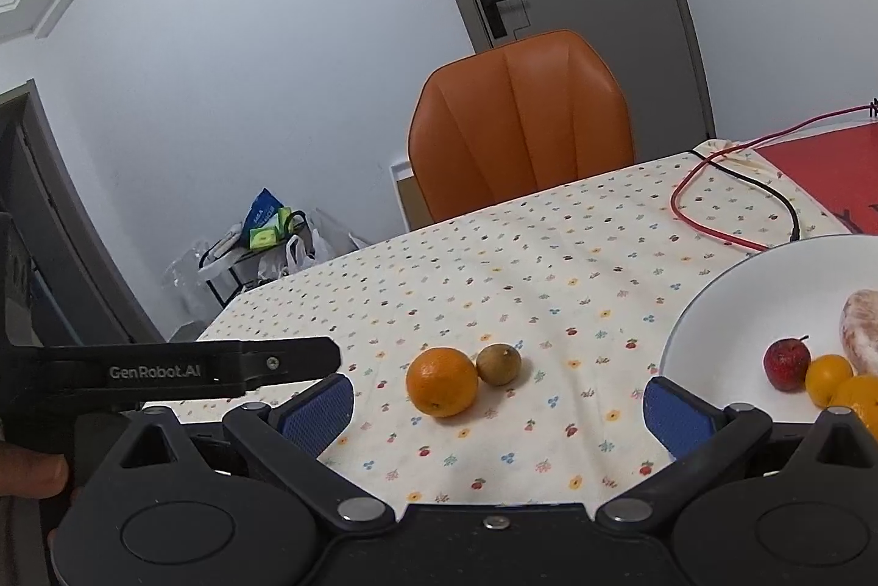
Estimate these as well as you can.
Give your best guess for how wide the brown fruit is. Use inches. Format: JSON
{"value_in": 1.1}
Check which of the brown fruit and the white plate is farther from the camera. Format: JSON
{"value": "brown fruit"}
